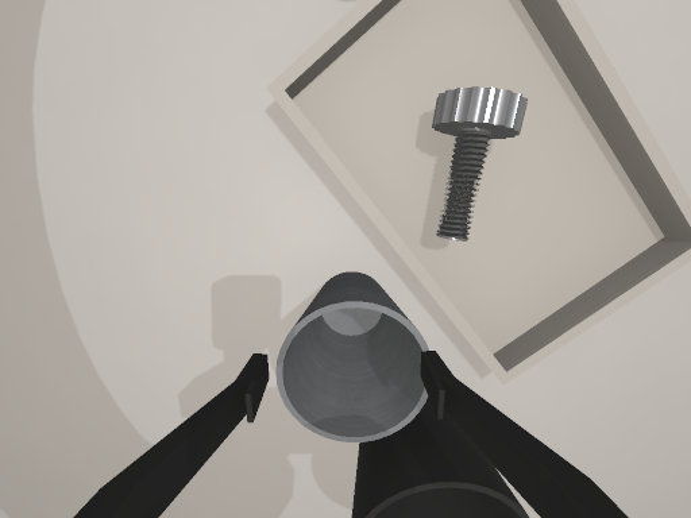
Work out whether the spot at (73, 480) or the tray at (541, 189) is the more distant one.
the spot at (73, 480)

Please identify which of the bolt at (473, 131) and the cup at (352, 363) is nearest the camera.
the bolt

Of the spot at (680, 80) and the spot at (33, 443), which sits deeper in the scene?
the spot at (33, 443)

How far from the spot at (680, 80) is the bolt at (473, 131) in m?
about 0.149 m

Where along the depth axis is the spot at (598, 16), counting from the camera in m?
about 0.199 m

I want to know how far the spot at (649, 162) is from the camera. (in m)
about 0.194 m

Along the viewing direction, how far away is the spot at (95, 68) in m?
about 0.207 m

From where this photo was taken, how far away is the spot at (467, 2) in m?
about 0.195 m

